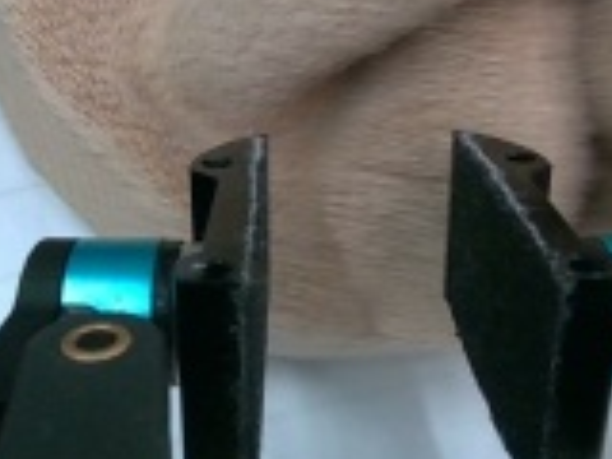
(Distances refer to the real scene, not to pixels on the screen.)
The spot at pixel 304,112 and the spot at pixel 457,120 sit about 2.7cm from each other.
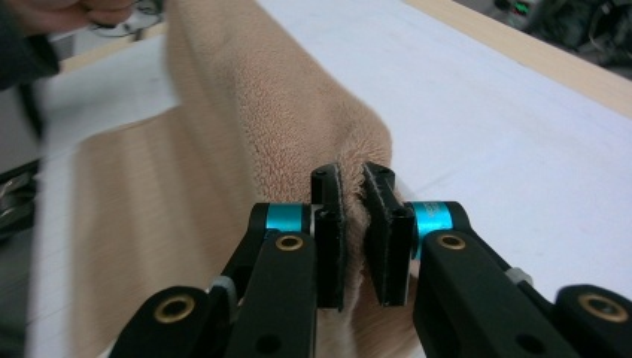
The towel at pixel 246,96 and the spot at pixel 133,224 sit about 19.1cm from each other.
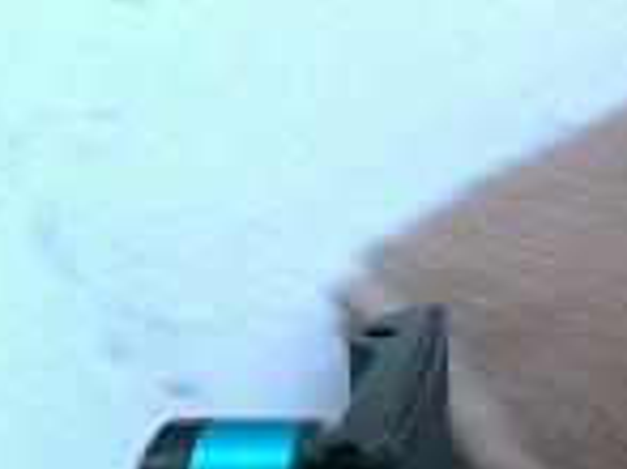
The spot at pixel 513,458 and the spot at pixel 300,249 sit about 5.4cm from each other.
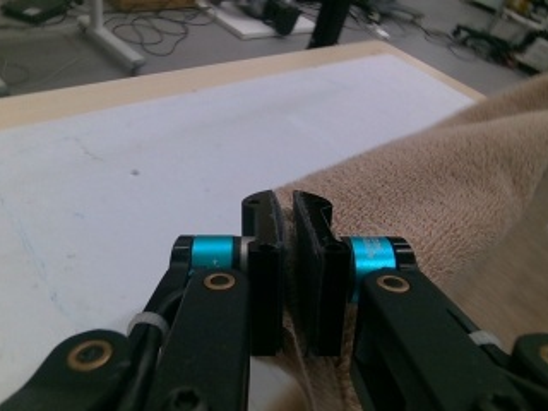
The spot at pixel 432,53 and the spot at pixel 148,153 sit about 275.6cm from each other.
